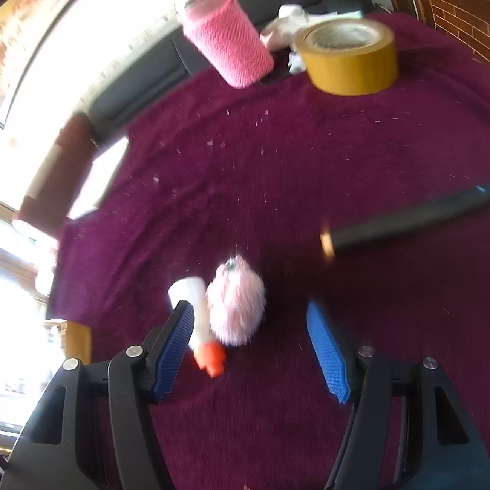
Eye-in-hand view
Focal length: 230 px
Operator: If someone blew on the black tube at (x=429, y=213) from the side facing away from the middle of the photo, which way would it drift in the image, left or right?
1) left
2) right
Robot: 1
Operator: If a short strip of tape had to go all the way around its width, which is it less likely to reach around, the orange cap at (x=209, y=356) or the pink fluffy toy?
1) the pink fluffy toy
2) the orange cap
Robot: 1
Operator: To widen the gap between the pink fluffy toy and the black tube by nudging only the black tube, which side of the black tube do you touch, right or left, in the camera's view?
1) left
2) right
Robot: 1
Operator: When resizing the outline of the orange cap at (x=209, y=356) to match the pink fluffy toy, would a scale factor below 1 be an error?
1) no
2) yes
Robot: 2
